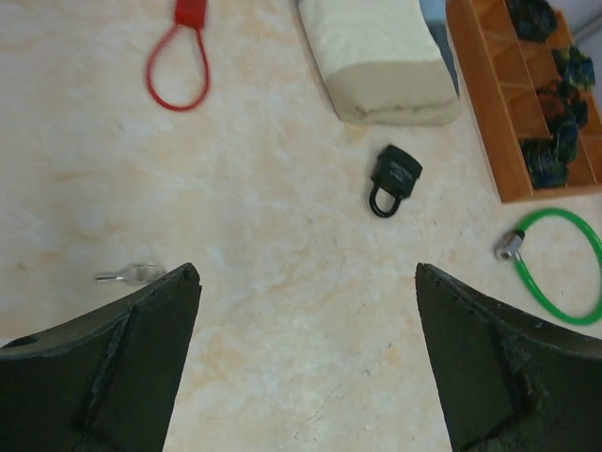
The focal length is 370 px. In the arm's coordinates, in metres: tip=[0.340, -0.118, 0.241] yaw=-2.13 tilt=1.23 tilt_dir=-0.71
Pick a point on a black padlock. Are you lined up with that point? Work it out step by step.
Black padlock: at (398, 169)
Going straight down, the gripper lands at: (219, 318)
Gap right in the image: about 0.196 m
Gap up in the image: about 0.179 m
Image right, in the arm's axes = (cos(yaw), sin(yaw)) = (cos(-2.13), sin(-2.13)) = (-0.531, -0.848)
Image up, in the arm's axes = (-sin(yaw), cos(yaw)) = (0.848, -0.531)
Move = gap right * image right + gap up * image up = 0.196 * (-0.531, -0.848) + 0.179 * (0.848, -0.531) = (0.048, -0.261) m
New position = tip + move = (0.340, -0.118) + (0.048, -0.261) = (0.388, -0.379) m
Distance to move = sqrt(0.048^2 + (-0.261)^2) = 0.265 m
Lined up (within 0.02 m)? 0.265 >= 0.02, so no
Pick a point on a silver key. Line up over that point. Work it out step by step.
Silver key: at (136, 273)
Going straight down, the gripper lands at: (219, 318)
Gap right in the image: about -0.077 m
Gap up in the image: about 0.034 m
Image right, in the arm's axes = (cos(yaw), sin(yaw)) = (cos(-2.13), sin(-2.13)) = (-0.531, -0.848)
Image up, in the arm's axes = (-sin(yaw), cos(yaw)) = (0.848, -0.531)
Move = gap right * image right + gap up * image up = -0.077 * (-0.531, -0.848) + 0.034 * (0.848, -0.531) = (0.070, 0.047) m
New position = tip + move = (0.340, -0.118) + (0.070, 0.047) = (0.410, -0.071) m
Distance to move = sqrt(0.070^2 + 0.047^2) = 0.084 m
Lined up to begin with (within 0.02 m)? 0.084 >= 0.02, so no
